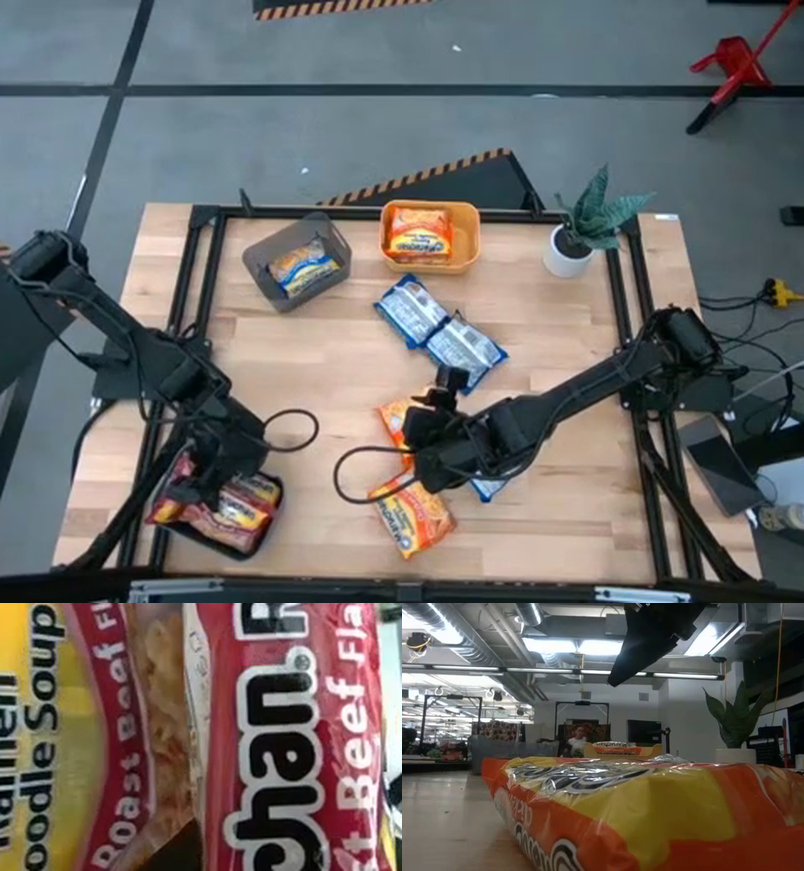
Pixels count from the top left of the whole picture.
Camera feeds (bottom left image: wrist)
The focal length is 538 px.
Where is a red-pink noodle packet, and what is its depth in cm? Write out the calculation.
Pixel: (293, 739)
Endpoints: (198, 740), (382, 737)
Size in pixels = √((382 - 198)² + (740 - 737)²) = 184 px
True size ≈ 2.6 cm
Distance = focal length × true size / size in pixels = 538 × 2.6 / 184 = 7.6 cm
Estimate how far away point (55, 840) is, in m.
0.13
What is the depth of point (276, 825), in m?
0.07
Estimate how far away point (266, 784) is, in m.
0.07
